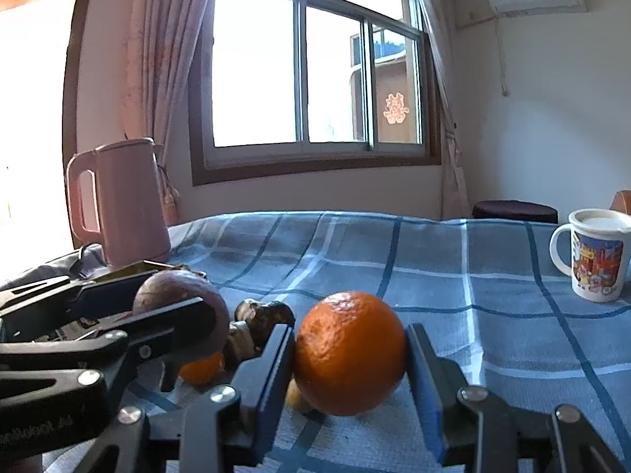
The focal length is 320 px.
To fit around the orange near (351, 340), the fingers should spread 1.5 inches.
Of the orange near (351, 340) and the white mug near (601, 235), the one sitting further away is the white mug.
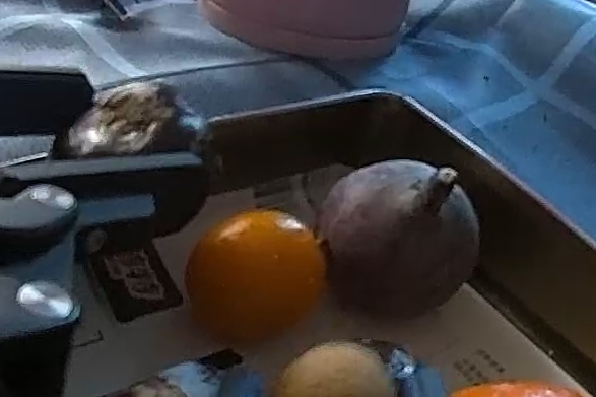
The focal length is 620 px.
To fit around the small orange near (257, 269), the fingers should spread 1.6 inches.
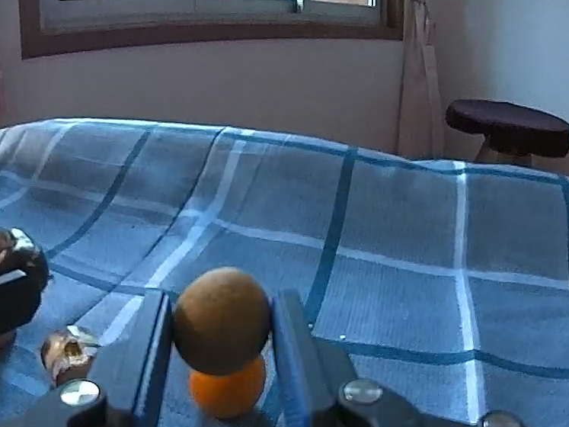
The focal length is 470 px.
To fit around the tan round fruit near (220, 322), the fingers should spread 1.1 inches.
